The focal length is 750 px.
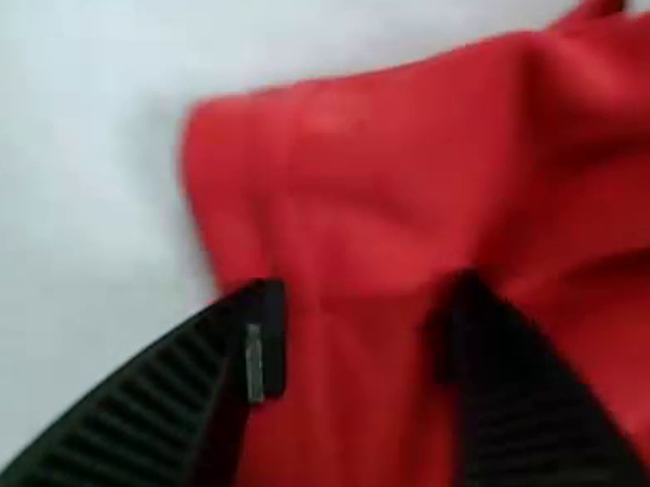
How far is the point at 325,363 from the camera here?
5.37 inches

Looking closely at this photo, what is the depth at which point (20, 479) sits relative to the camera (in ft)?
0.291

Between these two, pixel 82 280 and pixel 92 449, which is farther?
pixel 82 280

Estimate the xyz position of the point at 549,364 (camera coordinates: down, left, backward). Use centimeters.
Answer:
(1.7, -3.1, -10.7)

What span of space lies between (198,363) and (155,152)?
0.142 ft

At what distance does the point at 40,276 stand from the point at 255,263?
0.042 metres

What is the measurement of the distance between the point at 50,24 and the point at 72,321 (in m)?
0.055

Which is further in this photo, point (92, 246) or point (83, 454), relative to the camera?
point (92, 246)

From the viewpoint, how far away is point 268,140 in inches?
5.13

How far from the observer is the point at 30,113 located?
0.135 m

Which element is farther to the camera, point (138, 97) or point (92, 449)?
point (138, 97)

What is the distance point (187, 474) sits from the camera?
0.091 metres

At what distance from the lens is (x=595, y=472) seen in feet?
0.290

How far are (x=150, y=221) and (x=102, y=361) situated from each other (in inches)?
1.15

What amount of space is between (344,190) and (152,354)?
4.4 centimetres

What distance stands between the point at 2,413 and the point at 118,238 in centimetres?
4.4

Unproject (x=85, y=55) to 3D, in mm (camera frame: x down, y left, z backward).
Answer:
(-33, 42, -131)

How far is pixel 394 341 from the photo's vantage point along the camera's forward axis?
5.33 inches

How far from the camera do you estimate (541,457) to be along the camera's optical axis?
9.1 centimetres

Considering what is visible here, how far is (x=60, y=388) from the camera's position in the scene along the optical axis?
14.7 cm

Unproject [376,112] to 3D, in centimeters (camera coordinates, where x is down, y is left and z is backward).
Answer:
(-2.3, -0.9, -12.8)
